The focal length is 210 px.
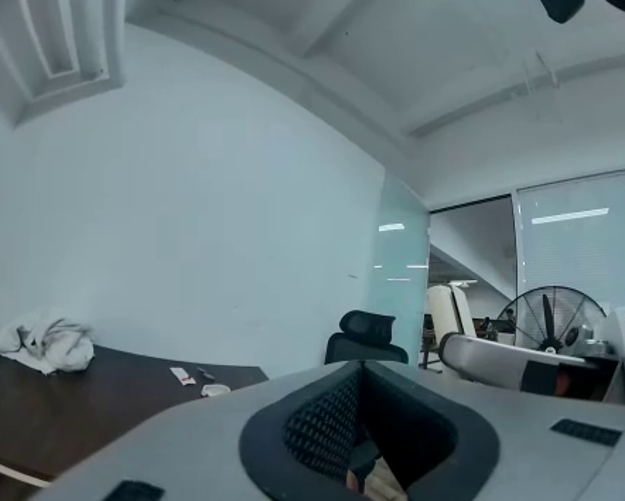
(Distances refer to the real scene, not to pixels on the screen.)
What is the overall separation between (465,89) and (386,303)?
111.18 inches

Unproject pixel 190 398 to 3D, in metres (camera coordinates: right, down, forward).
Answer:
(-0.499, 0.554, 0.703)

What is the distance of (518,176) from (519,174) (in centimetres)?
2.4

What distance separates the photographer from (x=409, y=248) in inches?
82.96

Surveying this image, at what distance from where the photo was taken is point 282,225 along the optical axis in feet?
4.816

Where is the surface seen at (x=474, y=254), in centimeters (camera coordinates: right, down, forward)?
(297.9, 4.5, 323.8)

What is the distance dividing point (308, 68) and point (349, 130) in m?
0.837

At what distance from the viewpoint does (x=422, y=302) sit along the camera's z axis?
2091mm

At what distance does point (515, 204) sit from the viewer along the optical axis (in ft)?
5.030

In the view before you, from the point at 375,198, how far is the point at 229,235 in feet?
4.587

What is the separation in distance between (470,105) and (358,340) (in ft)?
10.951

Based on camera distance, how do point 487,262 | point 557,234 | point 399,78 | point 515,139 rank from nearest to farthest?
point 557,234, point 515,139, point 399,78, point 487,262

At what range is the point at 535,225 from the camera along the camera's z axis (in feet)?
4.375

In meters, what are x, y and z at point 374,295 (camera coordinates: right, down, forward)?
(0.543, 0.403, 1.827)

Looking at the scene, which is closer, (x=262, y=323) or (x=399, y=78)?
(x=262, y=323)

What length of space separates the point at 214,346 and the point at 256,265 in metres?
0.530

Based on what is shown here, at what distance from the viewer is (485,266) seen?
308.5cm

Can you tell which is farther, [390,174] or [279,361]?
[390,174]

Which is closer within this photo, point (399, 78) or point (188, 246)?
point (188, 246)

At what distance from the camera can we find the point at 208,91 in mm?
1297

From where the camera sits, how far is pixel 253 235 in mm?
1361

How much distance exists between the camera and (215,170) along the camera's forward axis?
1.286m

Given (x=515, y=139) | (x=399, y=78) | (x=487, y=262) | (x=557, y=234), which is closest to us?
(x=557, y=234)
